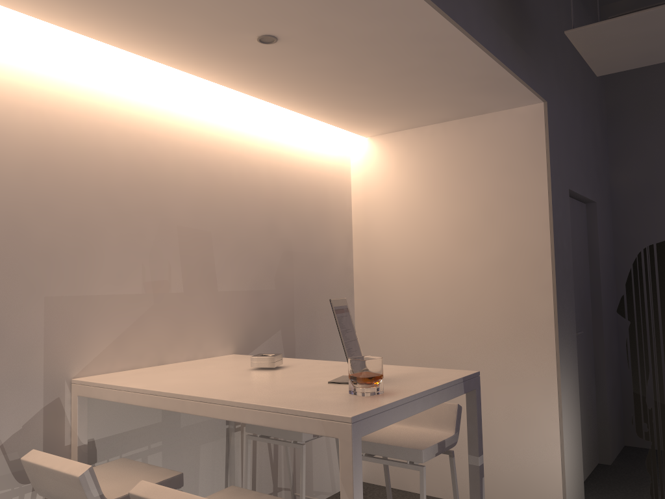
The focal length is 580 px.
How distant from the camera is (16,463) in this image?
235 cm

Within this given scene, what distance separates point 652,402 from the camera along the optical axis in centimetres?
498

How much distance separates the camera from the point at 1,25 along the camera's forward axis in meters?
2.40

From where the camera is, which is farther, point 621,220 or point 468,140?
point 621,220

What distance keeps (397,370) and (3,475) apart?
1671mm

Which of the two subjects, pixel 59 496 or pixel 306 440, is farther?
pixel 306 440

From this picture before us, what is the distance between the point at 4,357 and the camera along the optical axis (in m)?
2.34

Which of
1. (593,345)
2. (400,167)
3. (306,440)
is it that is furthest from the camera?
(593,345)

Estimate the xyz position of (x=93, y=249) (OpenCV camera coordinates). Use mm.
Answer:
(-1112, 2, 2683)

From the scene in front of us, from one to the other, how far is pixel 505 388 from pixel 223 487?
1.85 metres

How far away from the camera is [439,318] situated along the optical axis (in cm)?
401

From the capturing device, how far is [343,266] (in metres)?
4.33

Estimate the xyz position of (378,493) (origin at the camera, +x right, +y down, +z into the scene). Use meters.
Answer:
(0.32, 1.73, 4.08)

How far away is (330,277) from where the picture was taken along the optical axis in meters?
4.20

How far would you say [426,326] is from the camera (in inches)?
160

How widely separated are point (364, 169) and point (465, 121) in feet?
2.81

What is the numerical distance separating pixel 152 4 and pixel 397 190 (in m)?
2.36

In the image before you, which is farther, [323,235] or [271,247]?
[323,235]

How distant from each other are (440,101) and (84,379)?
2537 millimetres

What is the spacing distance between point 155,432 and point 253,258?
45.5 inches

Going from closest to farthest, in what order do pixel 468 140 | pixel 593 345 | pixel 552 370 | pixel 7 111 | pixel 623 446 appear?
pixel 7 111
pixel 552 370
pixel 468 140
pixel 593 345
pixel 623 446

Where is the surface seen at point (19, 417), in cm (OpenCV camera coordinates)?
(-129, 69, 237)

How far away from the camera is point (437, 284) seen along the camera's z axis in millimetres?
4031
